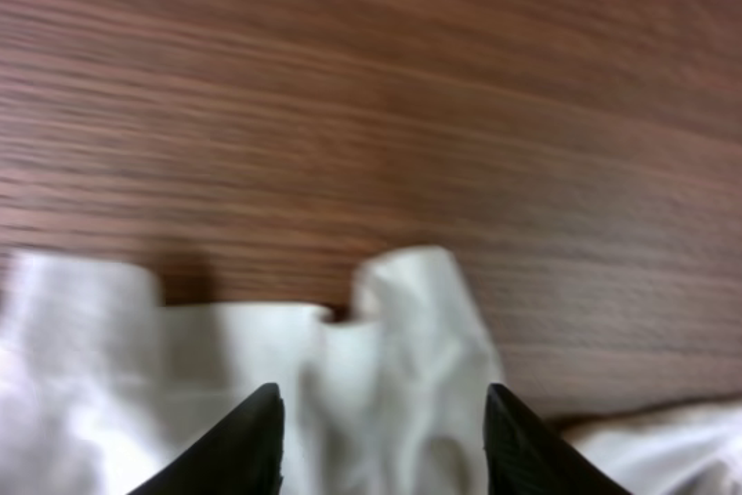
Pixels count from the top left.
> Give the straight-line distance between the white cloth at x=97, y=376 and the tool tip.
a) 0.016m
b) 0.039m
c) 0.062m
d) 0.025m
c
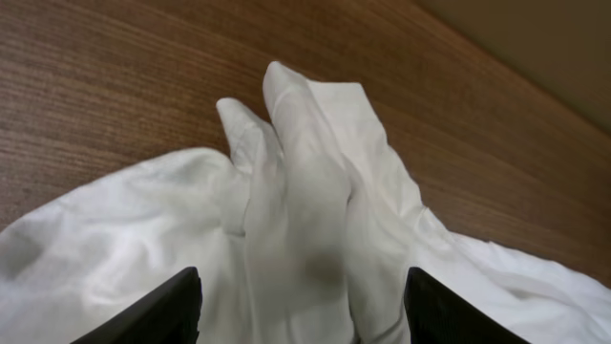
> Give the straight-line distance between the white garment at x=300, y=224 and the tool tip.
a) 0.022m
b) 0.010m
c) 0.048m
a
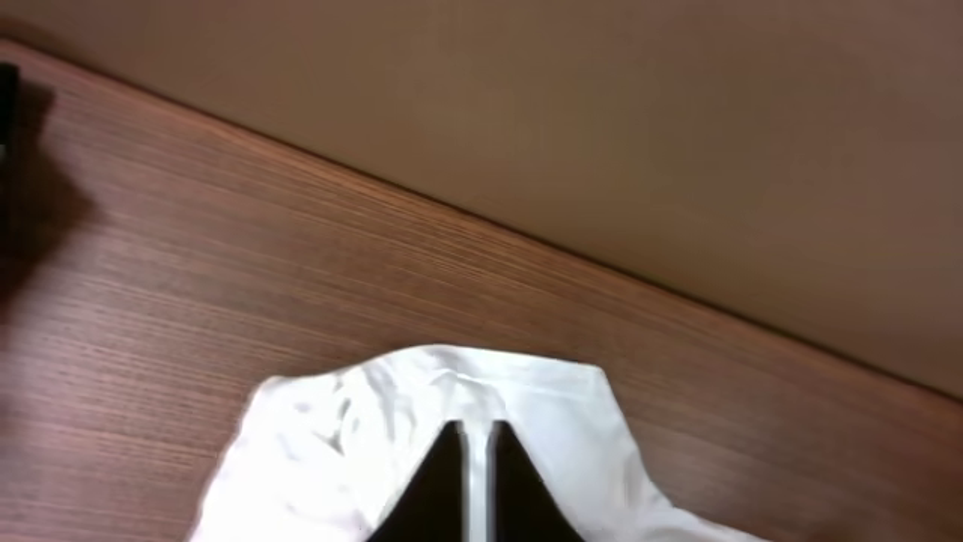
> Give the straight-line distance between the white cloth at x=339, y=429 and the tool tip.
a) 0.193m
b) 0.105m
a
